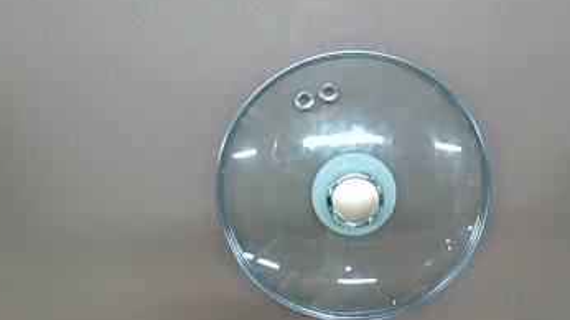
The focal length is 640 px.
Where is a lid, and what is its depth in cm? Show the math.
Pixel: (355, 182)
Edge pixels: (256, 283), (448, 90)
Span in pixels = √((448 − 256)² + (283 − 90)²) = 272 px
Actual span ≈ 23.7 cm
Distance from the camera = focal length × actual span / span in pixels = 640 × 23.7 / 272 = 55.8 cm
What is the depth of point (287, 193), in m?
0.56
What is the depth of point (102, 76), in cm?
54.5
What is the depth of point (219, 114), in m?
0.55
